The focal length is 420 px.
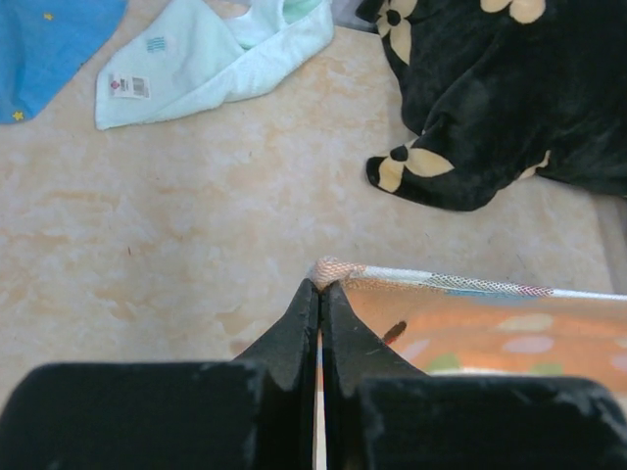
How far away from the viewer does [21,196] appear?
446 millimetres

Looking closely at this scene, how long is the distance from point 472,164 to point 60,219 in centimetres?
48.4

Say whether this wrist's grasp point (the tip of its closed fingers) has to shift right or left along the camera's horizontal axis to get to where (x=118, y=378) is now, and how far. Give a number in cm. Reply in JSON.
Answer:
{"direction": "left", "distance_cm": 1.8}

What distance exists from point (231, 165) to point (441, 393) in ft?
1.690

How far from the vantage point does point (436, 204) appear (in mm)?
577

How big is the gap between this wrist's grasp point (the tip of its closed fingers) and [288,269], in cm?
35.3

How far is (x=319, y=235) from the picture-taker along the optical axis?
1.725 feet

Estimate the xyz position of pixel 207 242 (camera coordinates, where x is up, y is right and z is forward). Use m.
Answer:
(-0.008, -0.121, 0.485)

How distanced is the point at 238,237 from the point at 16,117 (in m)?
0.274

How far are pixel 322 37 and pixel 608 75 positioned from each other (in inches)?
14.68

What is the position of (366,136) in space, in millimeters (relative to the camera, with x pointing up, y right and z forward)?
(139, 76, 598)

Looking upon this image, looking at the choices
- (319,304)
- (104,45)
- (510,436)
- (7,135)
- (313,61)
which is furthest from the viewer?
(313,61)

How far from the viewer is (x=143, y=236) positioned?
1.530 feet

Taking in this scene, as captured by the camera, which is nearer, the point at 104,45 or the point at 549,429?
the point at 549,429

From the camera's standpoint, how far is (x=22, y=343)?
0.403 metres

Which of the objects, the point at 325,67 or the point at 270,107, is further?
the point at 325,67

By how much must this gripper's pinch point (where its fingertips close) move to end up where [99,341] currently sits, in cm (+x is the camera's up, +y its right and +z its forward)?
(-8.6, -21.5, 27.2)

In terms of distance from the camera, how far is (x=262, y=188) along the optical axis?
1.727ft

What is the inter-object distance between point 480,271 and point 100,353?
470 millimetres

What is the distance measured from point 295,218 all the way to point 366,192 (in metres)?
0.109

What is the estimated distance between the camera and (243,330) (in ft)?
1.518

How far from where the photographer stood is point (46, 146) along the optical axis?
47.0 centimetres

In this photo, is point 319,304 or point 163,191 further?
point 163,191

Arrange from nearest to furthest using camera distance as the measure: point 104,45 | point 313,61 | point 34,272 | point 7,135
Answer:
point 34,272
point 7,135
point 104,45
point 313,61

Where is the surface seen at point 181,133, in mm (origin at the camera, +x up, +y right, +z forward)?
(124, -161, 521)

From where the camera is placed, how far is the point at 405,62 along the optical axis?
2.090ft

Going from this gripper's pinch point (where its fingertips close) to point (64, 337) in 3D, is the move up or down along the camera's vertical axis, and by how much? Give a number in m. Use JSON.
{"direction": "down", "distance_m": 0.080}
